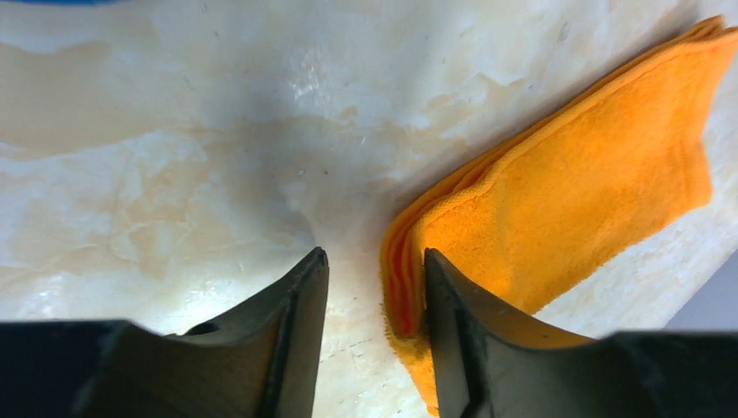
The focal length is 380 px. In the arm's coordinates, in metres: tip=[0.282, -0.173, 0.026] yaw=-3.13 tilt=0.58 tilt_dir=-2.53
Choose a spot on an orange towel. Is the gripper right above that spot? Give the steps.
Orange towel: pixel (580, 187)
Going straight down, the gripper lands at: (357, 236)
Gap right in the picture: about 0.126 m
Gap up in the picture: about -0.001 m
Picture right, in the arm's axes = (cos(yaw), sin(yaw)) = (cos(-3.13), sin(-3.13)) = (-1.000, -0.012)
Picture up, in the arm's axes = (-sin(yaw), cos(yaw)) = (0.012, -1.000)
Move = gap right * picture right + gap up * picture up = 0.126 * (-1.000, -0.012) + (-0.001) * (0.012, -1.000) = (-0.126, -0.001) m
Goal = tip + move = (0.282, -0.173) + (-0.126, -0.001) = (0.156, -0.174) m
Length of the move = sqrt((-0.126)^2 + (-0.001)^2) = 0.126 m
Lined up (within 0.02 m)? 0.126 >= 0.02, so no
